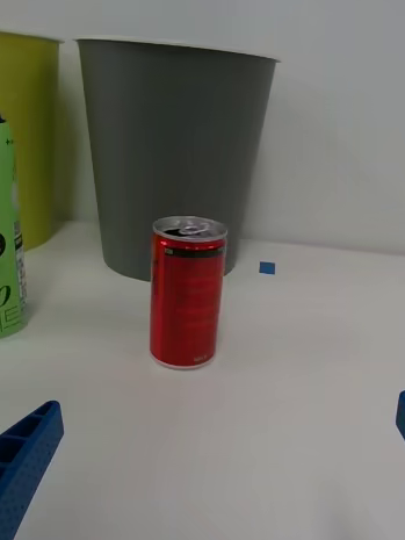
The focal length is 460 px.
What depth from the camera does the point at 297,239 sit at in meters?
0.651

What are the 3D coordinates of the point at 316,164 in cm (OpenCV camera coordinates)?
(15.2, -14.1, 60.3)

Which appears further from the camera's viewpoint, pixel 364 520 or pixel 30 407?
pixel 30 407

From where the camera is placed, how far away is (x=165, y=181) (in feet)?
1.446

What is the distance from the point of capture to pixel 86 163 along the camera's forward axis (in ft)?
2.072

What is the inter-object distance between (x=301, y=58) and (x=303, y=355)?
37.6 centimetres

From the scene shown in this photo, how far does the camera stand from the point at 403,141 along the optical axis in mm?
576

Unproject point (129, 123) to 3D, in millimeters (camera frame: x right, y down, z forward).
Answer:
(-66, -133, 420)

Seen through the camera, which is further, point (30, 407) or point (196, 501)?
point (30, 407)

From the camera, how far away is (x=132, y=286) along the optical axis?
478 millimetres

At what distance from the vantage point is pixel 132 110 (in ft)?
1.353

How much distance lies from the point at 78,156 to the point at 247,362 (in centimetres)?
40.8

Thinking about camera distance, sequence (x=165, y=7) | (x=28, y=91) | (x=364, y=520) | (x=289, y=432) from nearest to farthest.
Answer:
(x=364, y=520) < (x=289, y=432) < (x=28, y=91) < (x=165, y=7)

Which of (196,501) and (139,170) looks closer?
(196,501)

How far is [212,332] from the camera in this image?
0.345 m

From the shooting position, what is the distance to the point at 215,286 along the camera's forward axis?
32.6cm

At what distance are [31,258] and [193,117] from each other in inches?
9.90

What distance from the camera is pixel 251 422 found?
0.295 meters

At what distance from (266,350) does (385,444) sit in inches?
4.89

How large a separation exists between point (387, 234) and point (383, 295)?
0.538 ft

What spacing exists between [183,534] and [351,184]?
50.7 cm

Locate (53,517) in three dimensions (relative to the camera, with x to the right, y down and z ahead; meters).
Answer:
(-0.072, 0.121, 0.223)

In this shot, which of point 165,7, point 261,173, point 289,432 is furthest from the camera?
point 261,173
